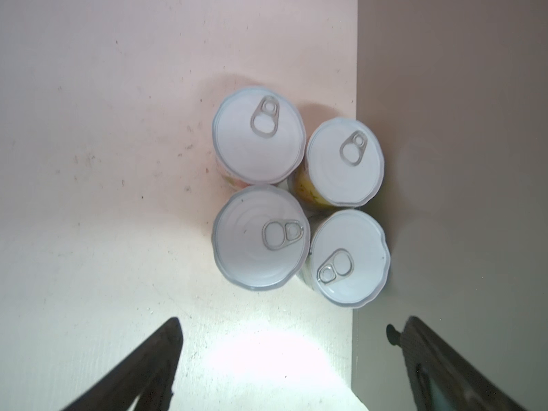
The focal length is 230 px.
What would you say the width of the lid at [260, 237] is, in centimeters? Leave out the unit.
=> 7.3
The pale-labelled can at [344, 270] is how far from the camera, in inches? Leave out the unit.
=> 7.4
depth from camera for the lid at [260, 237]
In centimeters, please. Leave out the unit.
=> 17.4
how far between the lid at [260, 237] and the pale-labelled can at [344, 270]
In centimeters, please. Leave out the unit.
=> 7.4
